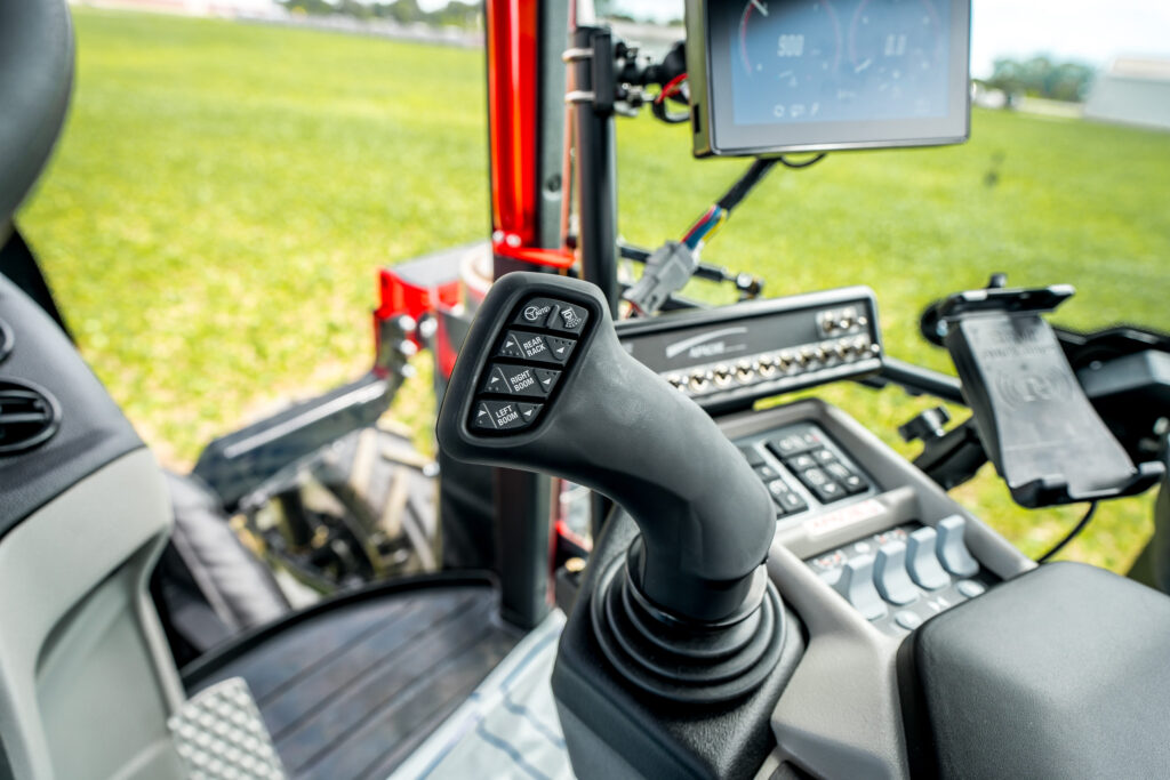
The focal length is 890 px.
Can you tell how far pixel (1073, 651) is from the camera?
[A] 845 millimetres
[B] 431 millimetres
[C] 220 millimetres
[B]
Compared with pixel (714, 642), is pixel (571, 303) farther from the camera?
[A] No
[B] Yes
[A]
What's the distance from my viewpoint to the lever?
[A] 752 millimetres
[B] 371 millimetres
[B]
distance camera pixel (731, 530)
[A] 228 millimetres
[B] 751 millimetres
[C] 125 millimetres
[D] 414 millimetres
[D]
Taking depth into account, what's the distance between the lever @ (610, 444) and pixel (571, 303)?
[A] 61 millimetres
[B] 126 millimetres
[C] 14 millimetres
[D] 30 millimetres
[A]
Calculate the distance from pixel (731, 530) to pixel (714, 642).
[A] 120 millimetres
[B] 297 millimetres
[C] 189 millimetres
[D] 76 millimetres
[D]
